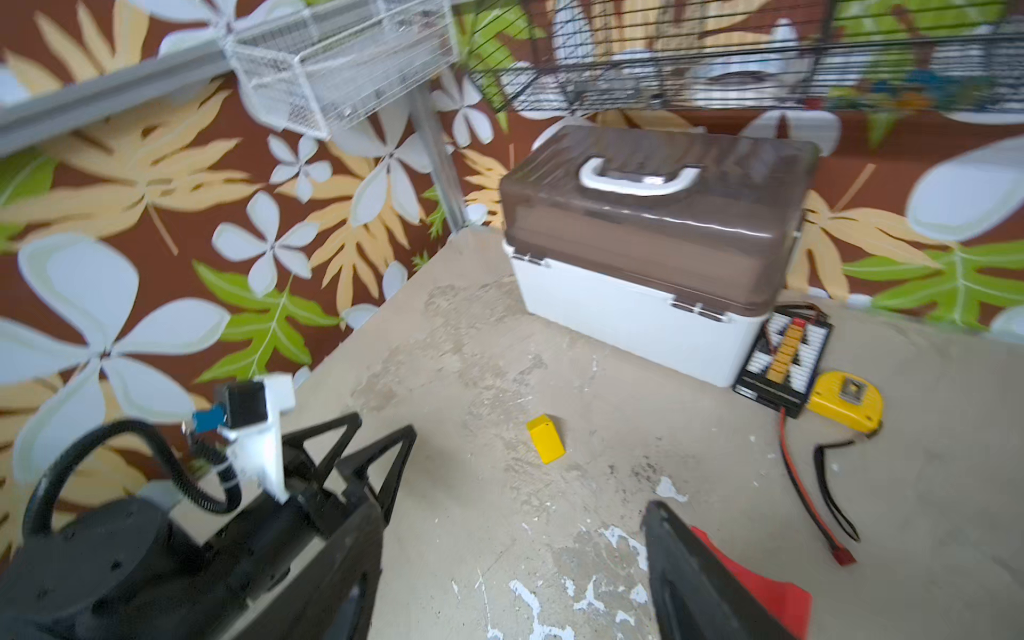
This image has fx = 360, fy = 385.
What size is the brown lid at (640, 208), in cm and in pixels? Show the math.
Real size ~ 30.6 cm
Edge pixels: (500, 187), (797, 232)
Size in the image = sqrt((797 - 500)**2 + (232 - 187)**2) = 300 px
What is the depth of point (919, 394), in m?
0.39
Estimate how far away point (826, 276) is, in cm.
50.6
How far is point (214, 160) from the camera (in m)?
0.49
